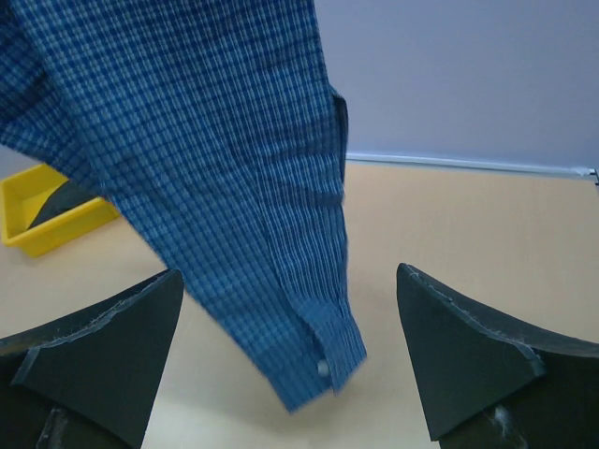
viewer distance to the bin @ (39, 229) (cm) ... 65.7
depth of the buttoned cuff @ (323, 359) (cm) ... 35.2
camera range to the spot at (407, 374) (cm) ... 44.6
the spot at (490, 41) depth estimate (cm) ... 55.8
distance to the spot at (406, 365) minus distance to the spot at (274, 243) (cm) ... 14.1
